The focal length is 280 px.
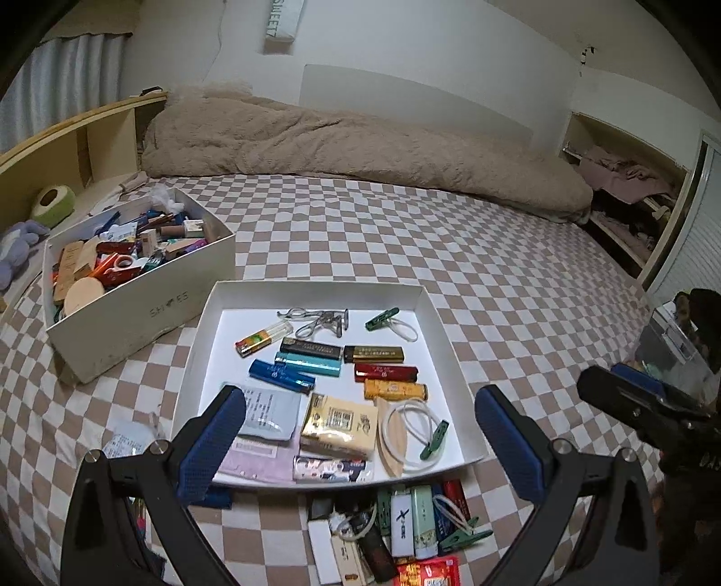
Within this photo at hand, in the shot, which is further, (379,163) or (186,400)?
(379,163)

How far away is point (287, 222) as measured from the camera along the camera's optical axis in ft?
1.92

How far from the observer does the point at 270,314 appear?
393mm

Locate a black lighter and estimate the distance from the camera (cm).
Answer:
(311, 348), 34.3 cm

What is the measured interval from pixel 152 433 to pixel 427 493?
0.972ft

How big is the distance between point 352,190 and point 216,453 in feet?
2.61

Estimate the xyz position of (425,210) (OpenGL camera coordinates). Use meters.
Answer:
(0.196, 0.283, -0.750)

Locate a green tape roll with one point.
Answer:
(52, 205)

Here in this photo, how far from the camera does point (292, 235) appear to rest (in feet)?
1.81

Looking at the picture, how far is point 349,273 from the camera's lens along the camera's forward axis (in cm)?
49.3

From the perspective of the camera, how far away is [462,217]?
2.564 ft

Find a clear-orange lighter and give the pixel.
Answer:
(262, 338)

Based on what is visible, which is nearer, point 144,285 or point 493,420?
point 493,420

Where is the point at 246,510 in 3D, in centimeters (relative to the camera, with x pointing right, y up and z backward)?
(-10.8, -19.6, -19.9)

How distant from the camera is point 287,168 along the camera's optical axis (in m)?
0.80

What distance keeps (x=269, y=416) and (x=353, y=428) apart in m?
0.09

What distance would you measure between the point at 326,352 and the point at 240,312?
0.15m

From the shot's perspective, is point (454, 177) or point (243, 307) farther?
point (454, 177)

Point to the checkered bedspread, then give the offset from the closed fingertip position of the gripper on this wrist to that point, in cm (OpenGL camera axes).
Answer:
(495,270), offset (32.3, 12.5, -45.6)

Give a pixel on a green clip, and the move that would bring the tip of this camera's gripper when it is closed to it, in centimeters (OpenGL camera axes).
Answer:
[382, 318], offset (3.5, 2.1, -26.5)

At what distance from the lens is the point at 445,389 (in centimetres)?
33.2

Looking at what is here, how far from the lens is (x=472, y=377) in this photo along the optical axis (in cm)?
35.9
